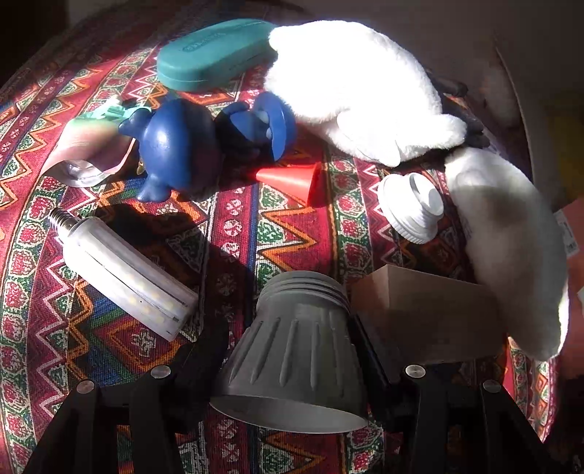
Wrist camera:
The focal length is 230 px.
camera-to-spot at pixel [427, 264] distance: 6.4 inches.
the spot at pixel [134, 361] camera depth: 4.1 inches.
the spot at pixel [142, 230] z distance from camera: 5.0 inches.
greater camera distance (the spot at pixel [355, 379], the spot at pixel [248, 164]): The spot at pixel [248, 164].
